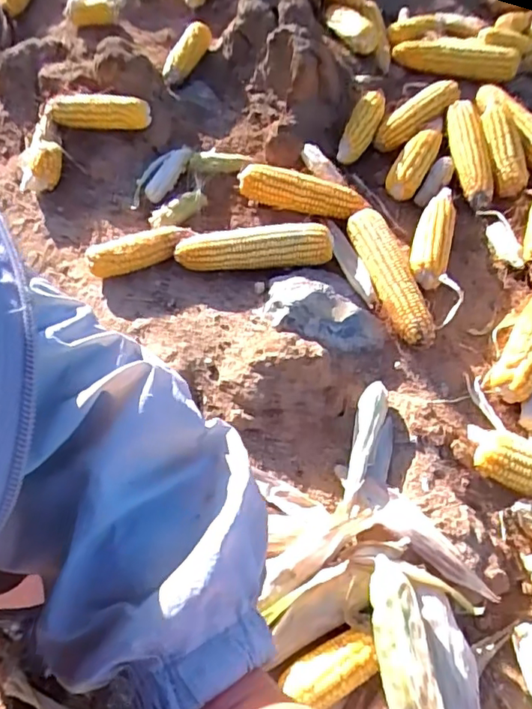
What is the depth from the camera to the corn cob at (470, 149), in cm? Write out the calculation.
Edges: (455, 101), (483, 208)
True size across the line of sight: about 17.3 cm
Size in the image = sqrt((483 - 455)^2 + (208 - 101)^2) = 111 px
Focal length: about 560 px
Distance = focal length * true size / size in the image = 560 * 17.3 / 111 = 87.3 cm
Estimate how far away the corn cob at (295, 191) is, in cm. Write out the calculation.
Edges: (237, 178), (368, 206)
True size across the line of sight: about 17.9 cm
Size in the image = sqrt((368 - 237)^2 + (206 - 178)^2) = 134 px
Distance = focal length * true size / size in the image = 560 * 17.9 / 134 = 74.8 cm
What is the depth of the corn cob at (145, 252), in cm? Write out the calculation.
Edges: (88, 265), (192, 233)
True size across the line of sight: about 13.5 cm
Size in the image = sqrt((192 - 88)^2 + (265 - 233)^2) = 109 px
Distance = focal length * true size / size in the image = 560 * 13.5 / 109 = 69.4 cm
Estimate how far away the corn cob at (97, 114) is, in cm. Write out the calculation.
Edges: (45, 109), (150, 114)
True size across the line of sight: about 14.6 cm
Size in the image = sqrt((150 - 45)^2 + (114 - 109)^2) = 105 px
Distance = focal length * true size / size in the image = 560 * 14.6 / 105 = 77.9 cm
